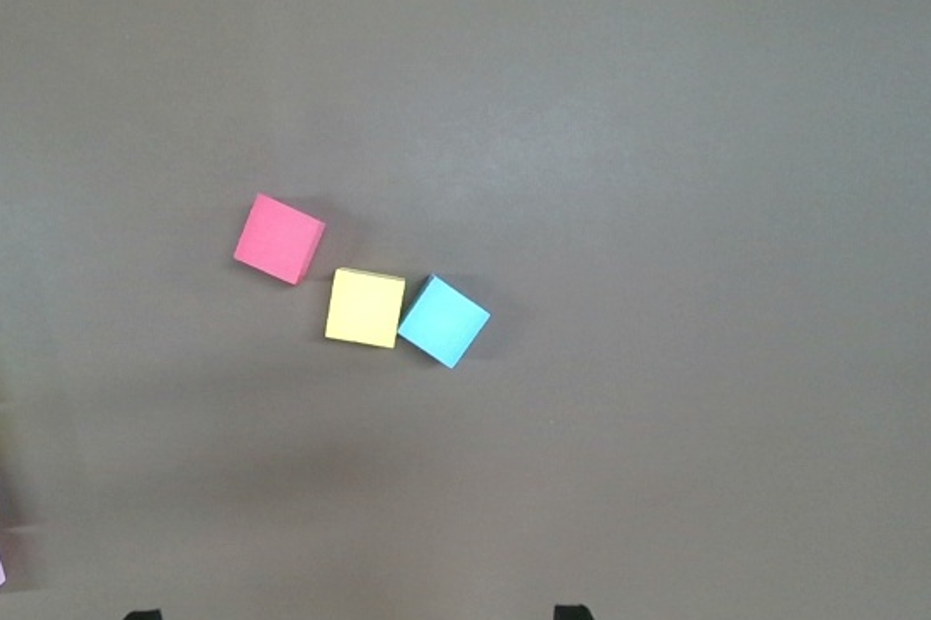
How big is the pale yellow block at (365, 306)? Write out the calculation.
Physical size ~ 6.1 cm
Opposite edges: (359, 341), (371, 272)
Size in the image = sqrt((371 - 359)**2 + (341 - 272)**2) = 70 px
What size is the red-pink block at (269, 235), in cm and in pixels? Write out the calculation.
Physical size ~ 6.3 cm
Opposite edges: (245, 225), (312, 255)
Size in the image = sqrt((312 - 245)**2 + (255 - 225)**2) = 73 px
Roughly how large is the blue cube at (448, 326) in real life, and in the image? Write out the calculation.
Physical size ~ 6.2 cm
Opposite edges: (414, 303), (472, 342)
Size in the image = sqrt((472 - 414)**2 + (342 - 303)**2) = 70 px
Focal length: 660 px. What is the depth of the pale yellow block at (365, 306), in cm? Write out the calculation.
Depth = focal length * physical size / size in the image = 660 * 6.1 / 70 = 57.5 cm
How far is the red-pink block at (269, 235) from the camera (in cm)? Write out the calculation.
Depth = focal length * physical size / size in the image = 660 * 6.3 / 73 = 57.0 cm
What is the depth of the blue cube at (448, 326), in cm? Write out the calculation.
Depth = focal length * physical size / size in the image = 660 * 6.2 / 70 = 58.5 cm
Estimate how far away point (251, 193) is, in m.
0.616
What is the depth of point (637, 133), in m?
0.601
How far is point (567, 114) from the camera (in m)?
0.598
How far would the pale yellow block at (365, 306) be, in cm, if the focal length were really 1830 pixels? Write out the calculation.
Depth = focal length * physical size / size in the image = 1830 * 6.1 / 70 = 159.5 cm
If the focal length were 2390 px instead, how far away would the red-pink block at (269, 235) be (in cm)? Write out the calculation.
Depth = focal length * physical size / size in the image = 2390 * 6.3 / 73 = 206.3 cm
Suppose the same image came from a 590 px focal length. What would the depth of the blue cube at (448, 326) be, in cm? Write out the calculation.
Depth = focal length * physical size / size in the image = 590 * 6.2 / 70 = 52.3 cm
